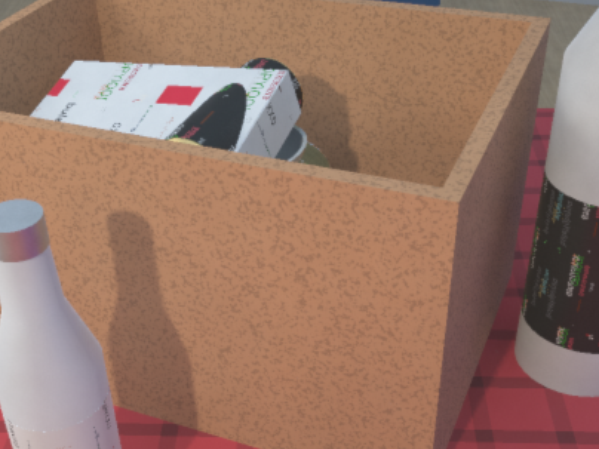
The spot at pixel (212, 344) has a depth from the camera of five hundred seventy-two millimetres.
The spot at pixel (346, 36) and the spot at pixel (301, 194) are two hundred fifty-seven millimetres apart.
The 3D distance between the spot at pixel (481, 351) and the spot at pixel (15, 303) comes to three hundred seventy-two millimetres.
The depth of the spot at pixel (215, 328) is five hundred sixty-four millimetres.
